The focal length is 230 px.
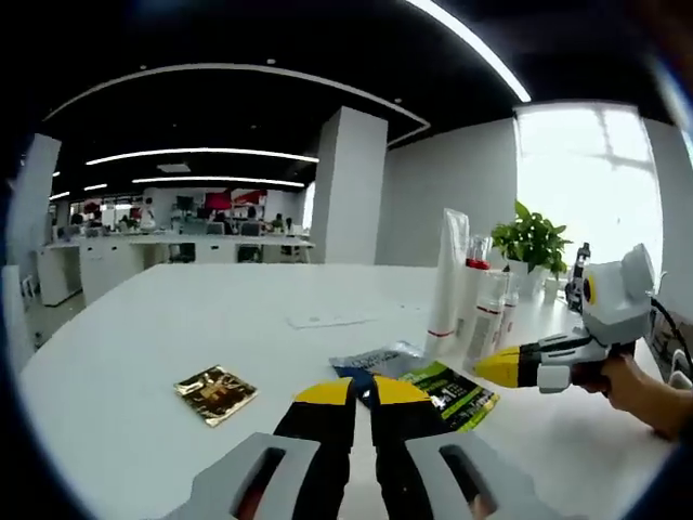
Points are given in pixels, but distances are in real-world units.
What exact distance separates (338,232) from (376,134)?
129.1 cm

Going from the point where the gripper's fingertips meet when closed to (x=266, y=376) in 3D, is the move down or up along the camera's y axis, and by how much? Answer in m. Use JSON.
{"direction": "down", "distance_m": 0.056}

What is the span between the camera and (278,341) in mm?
282

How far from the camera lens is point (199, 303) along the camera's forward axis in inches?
13.93

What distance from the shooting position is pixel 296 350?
270 mm

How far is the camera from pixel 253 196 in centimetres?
418.9

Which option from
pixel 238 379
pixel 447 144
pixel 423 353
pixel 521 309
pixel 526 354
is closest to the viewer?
pixel 526 354

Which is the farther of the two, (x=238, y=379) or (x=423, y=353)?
(x=423, y=353)

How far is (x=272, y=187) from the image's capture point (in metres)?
4.423

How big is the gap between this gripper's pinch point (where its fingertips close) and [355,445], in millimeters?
80

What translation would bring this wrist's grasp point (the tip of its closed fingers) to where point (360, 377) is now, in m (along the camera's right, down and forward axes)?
(0.005, 0.059, 0.099)

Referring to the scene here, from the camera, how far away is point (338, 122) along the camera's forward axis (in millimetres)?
2206

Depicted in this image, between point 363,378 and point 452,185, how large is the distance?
281.3 cm

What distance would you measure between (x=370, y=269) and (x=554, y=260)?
779 millimetres

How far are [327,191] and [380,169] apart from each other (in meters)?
0.679

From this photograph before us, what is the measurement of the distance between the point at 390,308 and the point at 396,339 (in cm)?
14.7

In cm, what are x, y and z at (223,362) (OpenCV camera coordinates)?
(-14.9, 10.0, 21.1)

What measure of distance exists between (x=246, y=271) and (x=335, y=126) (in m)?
2.352

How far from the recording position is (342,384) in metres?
0.097

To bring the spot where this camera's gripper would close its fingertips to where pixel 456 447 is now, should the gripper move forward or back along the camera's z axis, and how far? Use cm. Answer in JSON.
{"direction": "back", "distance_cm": 7.7}

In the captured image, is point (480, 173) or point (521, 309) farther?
point (480, 173)

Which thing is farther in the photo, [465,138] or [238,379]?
[465,138]

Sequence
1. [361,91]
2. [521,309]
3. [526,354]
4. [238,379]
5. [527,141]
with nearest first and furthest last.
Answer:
[526,354] < [238,379] < [521,309] < [527,141] < [361,91]

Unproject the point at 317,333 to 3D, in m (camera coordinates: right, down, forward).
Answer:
(-0.058, 0.089, 0.326)

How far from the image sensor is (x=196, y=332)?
0.256m

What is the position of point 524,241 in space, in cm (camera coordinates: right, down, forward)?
(67.3, -12.8, 73.9)

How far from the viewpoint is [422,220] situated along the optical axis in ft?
9.480
